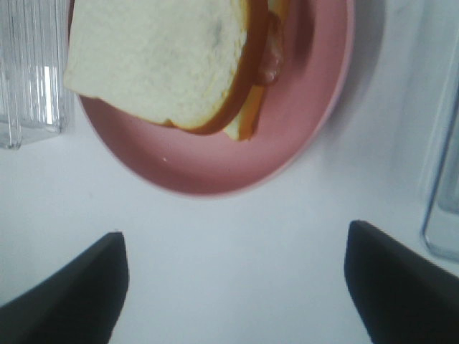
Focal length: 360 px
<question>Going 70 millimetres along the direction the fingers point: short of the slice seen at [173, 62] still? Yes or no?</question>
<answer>yes</answer>
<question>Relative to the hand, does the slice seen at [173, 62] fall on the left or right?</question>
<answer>left</answer>
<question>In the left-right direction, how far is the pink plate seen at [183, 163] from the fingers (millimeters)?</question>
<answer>left 31</answer>
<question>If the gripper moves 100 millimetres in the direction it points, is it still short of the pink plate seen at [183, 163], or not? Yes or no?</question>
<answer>yes</answer>
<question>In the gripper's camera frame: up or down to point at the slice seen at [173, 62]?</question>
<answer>up</answer>
